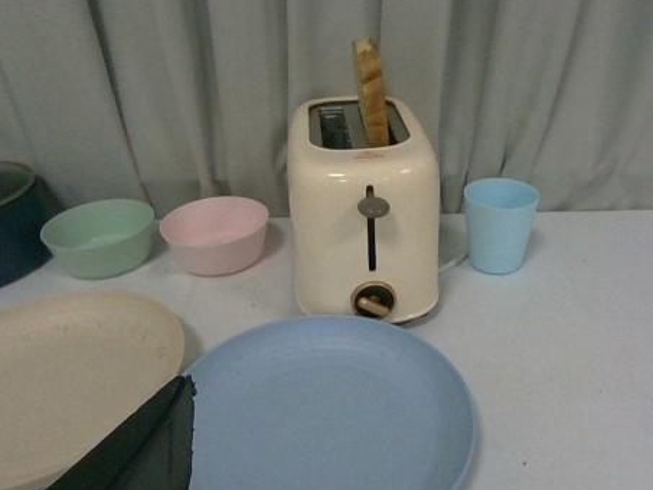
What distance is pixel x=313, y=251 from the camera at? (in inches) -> 19.3
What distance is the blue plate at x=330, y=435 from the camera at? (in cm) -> 41.6
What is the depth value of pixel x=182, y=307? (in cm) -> 57.9
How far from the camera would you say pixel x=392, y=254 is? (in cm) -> 48.5
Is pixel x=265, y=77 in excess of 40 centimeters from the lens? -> Yep
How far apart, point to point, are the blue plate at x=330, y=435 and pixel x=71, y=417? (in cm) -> 20.4
